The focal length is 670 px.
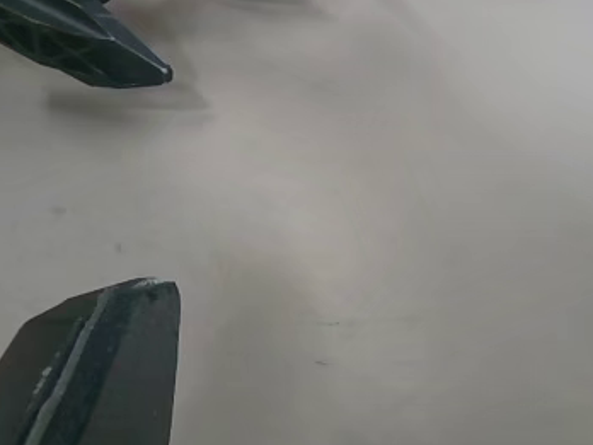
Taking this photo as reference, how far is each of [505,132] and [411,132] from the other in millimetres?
26

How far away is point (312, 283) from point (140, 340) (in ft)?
0.23

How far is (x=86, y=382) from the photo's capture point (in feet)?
0.22

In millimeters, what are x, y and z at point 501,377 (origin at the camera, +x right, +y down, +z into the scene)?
(38, 29, 121)

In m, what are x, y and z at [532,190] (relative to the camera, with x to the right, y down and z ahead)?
(0.059, -0.008, 0.163)

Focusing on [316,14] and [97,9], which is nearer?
[97,9]

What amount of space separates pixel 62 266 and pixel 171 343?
0.07m

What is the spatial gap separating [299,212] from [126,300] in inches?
3.62

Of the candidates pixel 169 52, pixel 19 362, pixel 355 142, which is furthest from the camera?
pixel 169 52

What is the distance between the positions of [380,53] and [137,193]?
97mm

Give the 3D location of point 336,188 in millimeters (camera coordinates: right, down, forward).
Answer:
(11, -9, 175)

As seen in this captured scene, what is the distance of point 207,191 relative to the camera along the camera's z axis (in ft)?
0.59

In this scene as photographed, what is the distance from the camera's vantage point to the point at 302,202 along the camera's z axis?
17.3 centimetres

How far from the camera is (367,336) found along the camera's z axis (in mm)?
136

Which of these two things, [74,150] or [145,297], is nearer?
[145,297]

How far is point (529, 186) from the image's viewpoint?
0.16m

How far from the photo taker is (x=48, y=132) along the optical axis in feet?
0.69

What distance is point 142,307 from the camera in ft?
0.28

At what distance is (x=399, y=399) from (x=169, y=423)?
4.3 centimetres

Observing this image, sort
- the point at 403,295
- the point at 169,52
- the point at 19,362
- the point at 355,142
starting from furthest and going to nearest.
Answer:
1. the point at 169,52
2. the point at 355,142
3. the point at 403,295
4. the point at 19,362

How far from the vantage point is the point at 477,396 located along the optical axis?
0.392ft

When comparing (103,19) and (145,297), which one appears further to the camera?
(103,19)

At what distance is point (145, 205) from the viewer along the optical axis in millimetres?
180
